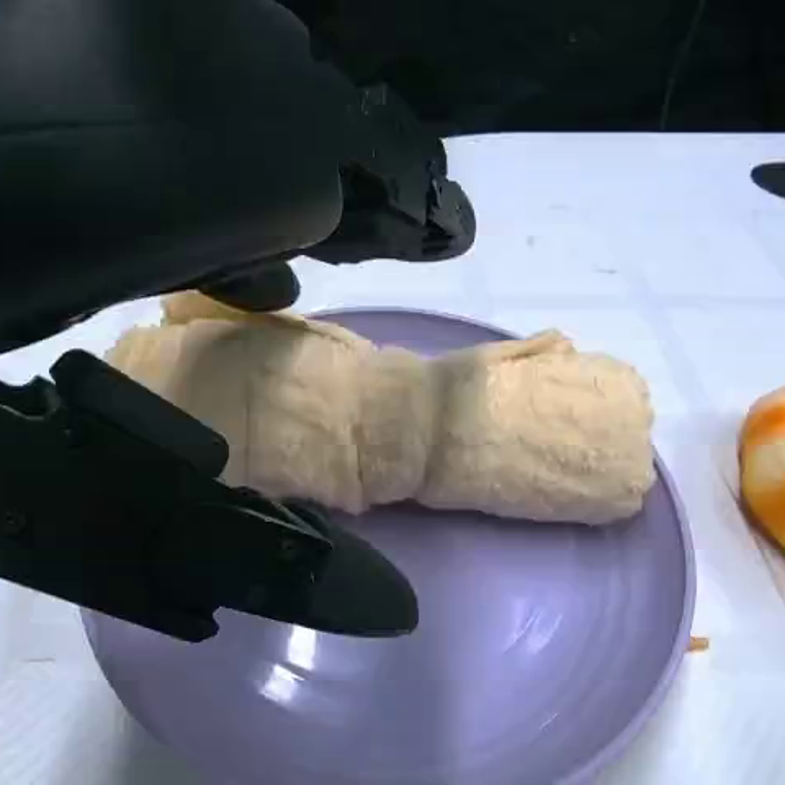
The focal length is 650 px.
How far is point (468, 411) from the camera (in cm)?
19.9
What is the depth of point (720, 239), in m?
0.372
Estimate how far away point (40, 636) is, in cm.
20.9
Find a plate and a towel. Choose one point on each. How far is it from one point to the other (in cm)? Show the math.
Plate: pixel (524, 656), depth ≈ 19.6 cm
Towel: pixel (475, 432), depth ≈ 19.8 cm
Difference in the image plane ≈ 7.0 cm
Depth difference = 19.8 − 19.6 = 0.2 cm
Total distance = √(difference in the image plane² + depth difference²) = √(7.0² + 0.2²) = 7.0 cm
